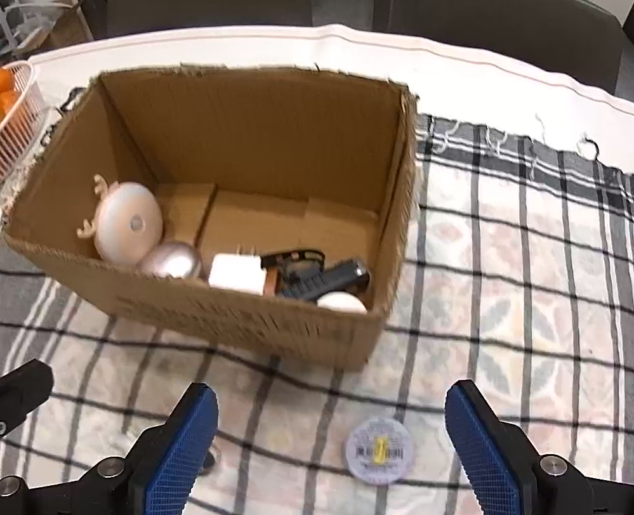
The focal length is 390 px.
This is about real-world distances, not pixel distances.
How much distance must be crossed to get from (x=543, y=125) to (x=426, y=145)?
179 mm

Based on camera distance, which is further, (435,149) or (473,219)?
(435,149)

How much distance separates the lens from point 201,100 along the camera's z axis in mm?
259

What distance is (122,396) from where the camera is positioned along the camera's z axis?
28.5 cm

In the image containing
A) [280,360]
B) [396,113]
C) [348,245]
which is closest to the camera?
[396,113]

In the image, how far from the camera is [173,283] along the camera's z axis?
0.543 feet

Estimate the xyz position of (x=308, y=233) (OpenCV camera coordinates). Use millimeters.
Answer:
(-7, -20, 331)

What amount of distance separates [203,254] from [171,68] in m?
0.161

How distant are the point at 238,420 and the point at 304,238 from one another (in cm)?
15.7

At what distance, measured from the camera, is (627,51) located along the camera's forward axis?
1922 mm

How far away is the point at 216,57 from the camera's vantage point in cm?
49.1

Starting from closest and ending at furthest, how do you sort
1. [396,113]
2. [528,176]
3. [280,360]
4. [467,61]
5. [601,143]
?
[396,113] → [280,360] → [528,176] → [601,143] → [467,61]

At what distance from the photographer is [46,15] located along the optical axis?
1.119 metres

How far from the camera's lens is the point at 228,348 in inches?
11.90

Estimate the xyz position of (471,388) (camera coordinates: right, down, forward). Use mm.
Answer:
(45, 38, 104)

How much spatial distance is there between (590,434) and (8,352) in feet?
1.840

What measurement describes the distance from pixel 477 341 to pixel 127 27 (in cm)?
72.2

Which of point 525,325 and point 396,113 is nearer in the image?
point 396,113

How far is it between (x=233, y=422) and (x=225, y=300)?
5.89 inches

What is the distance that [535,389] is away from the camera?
275 mm

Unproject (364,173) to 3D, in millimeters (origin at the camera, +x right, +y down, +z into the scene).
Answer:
(37, -66, 299)

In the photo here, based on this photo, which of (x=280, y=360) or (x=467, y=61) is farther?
(x=467, y=61)

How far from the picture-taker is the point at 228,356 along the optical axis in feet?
0.984
